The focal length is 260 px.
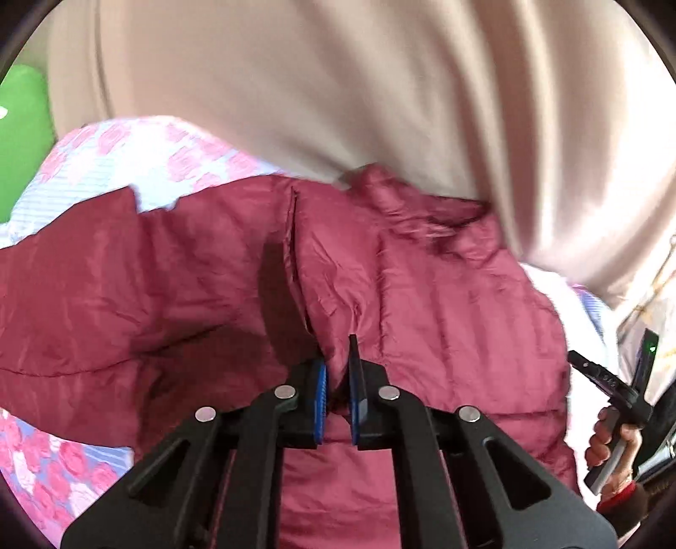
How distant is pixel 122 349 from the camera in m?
0.117

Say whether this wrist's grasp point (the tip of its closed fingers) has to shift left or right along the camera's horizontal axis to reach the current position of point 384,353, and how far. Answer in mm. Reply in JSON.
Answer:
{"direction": "right", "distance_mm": 35}

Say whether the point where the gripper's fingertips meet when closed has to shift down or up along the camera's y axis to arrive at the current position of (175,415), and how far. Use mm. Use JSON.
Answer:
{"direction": "down", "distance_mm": 49}

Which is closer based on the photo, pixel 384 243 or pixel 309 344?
pixel 309 344

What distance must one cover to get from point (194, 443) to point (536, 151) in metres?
0.339

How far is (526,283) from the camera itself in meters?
0.289

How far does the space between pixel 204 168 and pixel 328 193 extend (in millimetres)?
121

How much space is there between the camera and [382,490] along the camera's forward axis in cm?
13.3

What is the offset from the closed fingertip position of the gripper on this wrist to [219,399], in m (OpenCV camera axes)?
(-0.070, 0.040, 0.003)

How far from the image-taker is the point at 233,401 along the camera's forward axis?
13.6 cm

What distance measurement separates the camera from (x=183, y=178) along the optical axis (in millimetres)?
193

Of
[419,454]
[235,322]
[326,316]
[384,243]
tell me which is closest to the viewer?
[419,454]

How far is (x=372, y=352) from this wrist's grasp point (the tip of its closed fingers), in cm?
5.8

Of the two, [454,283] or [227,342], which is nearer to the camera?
[227,342]

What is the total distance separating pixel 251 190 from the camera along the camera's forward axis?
21.1 centimetres

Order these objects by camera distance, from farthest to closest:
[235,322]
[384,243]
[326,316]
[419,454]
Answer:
[384,243] > [235,322] > [326,316] > [419,454]

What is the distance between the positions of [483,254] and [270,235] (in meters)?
0.242

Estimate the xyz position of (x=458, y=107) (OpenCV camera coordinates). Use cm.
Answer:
(11.4, -15.7, 18.4)

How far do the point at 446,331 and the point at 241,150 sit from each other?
0.849 feet

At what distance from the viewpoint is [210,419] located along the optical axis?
0.204 feet

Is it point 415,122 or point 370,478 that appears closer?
point 370,478

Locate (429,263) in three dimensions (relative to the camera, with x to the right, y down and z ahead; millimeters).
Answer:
(94, -13, 250)

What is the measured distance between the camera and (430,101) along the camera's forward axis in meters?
0.184

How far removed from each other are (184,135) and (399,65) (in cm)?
20.3

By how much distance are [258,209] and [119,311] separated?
0.452 ft

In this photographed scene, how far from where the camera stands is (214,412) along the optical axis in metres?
0.065

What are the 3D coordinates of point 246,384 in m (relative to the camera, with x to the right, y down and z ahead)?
(-0.056, 0.067, 0.145)
